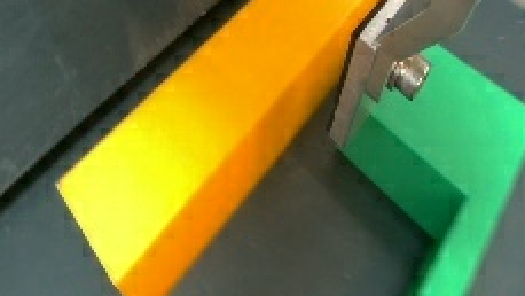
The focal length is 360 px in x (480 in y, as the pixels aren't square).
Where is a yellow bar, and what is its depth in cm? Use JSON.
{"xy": [154, 193], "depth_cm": 12.0}
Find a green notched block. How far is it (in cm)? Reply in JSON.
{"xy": [452, 157], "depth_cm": 13.0}
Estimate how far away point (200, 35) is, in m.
0.204
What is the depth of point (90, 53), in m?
0.172
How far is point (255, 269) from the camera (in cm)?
14.4
